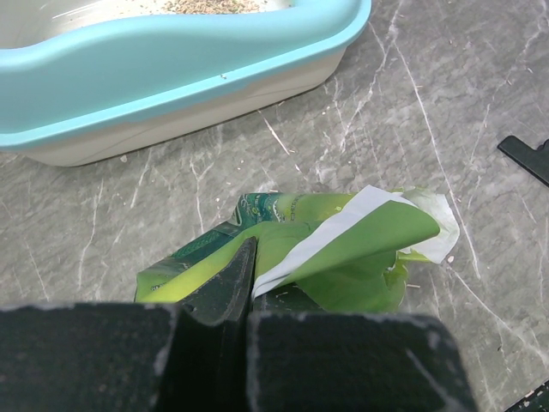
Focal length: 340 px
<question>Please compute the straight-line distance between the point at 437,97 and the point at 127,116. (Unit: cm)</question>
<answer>Straight line: 37.4 cm.</answer>
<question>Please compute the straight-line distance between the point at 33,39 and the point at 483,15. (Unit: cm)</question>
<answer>Straight line: 64.9 cm.</answer>
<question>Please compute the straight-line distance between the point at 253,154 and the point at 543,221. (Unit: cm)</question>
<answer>Straight line: 33.4 cm.</answer>
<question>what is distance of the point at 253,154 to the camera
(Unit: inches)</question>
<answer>I'd say 16.2 in.</answer>
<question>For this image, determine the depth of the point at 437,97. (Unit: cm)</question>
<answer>It's roughly 43.0 cm from the lens.</answer>
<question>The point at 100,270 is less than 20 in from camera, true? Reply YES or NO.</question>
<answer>YES.</answer>
